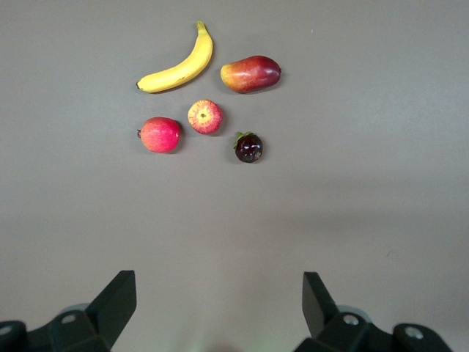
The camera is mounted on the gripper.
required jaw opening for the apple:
7cm.
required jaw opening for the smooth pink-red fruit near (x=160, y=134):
8cm.
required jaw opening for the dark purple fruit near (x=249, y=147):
6cm.
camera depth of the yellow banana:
58cm.
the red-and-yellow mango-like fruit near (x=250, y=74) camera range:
56cm.
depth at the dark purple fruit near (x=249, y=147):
58cm.
